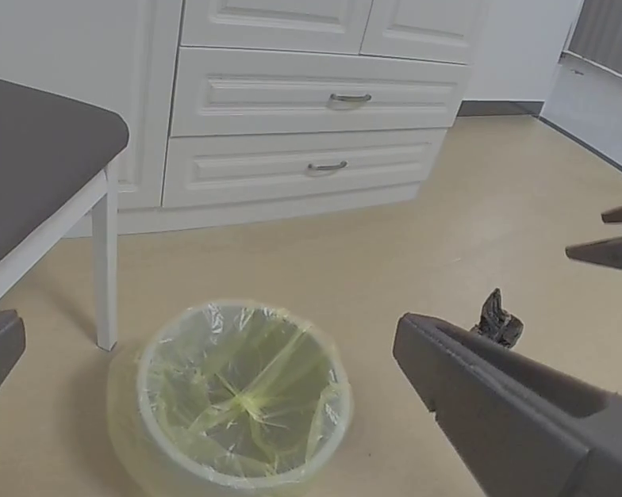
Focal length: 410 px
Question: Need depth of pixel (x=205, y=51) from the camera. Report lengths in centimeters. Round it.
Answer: 64 cm

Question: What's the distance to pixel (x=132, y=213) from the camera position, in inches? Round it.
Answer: 33 in

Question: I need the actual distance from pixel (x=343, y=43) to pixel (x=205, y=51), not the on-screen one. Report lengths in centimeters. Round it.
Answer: 30 cm

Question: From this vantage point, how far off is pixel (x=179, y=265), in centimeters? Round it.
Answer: 86 cm

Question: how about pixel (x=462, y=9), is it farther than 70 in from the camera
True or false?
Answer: false

